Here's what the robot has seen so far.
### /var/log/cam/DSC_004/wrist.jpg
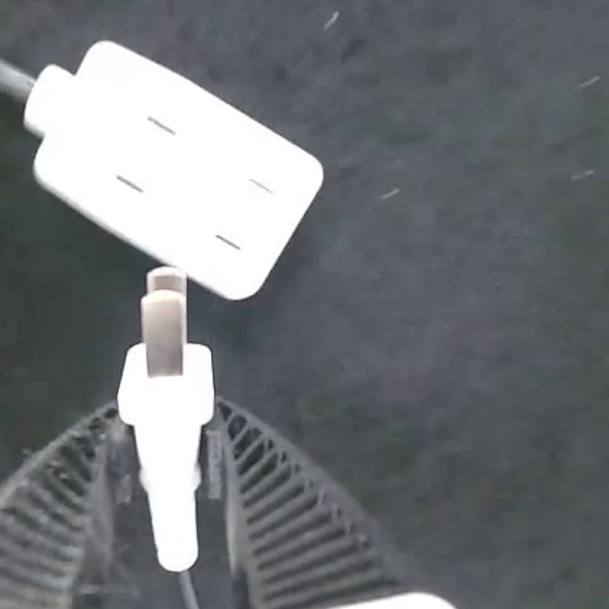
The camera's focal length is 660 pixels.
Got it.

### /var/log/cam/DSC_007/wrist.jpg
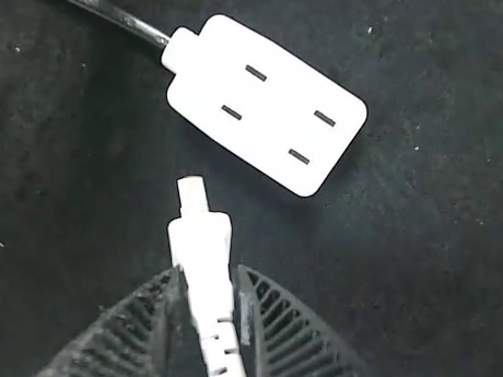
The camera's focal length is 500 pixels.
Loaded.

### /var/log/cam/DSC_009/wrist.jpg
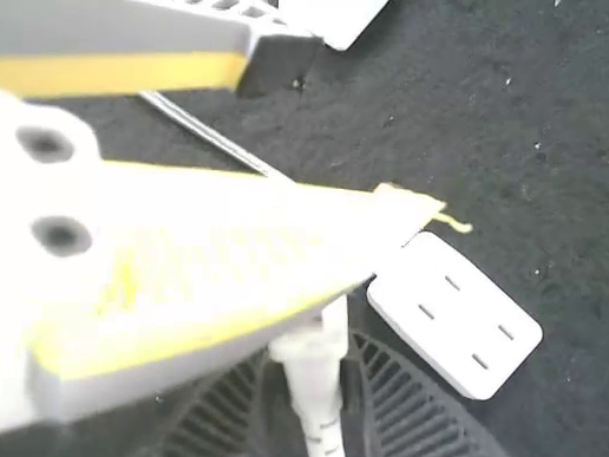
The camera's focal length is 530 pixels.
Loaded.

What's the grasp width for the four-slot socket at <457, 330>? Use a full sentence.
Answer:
Measured across, the four-slot socket at <457, 330> comes to 31 mm.
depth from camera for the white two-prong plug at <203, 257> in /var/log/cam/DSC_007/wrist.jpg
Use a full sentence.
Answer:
From the lens, the white two-prong plug at <203, 257> in /var/log/cam/DSC_007/wrist.jpg is about 123 mm away.
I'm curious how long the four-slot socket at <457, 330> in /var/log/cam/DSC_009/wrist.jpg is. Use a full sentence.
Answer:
In the real world, the longest dimension of the four-slot socket at <457, 330> in /var/log/cam/DSC_009/wrist.jpg is about 46 mm.
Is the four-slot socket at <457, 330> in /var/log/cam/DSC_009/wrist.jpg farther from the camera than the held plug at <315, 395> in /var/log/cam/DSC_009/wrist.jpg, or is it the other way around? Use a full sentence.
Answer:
Between the four-slot socket at <457, 330> in /var/log/cam/DSC_009/wrist.jpg and the held plug at <315, 395> in /var/log/cam/DSC_009/wrist.jpg, the greater distance from the camera belongs to the four-slot socket.
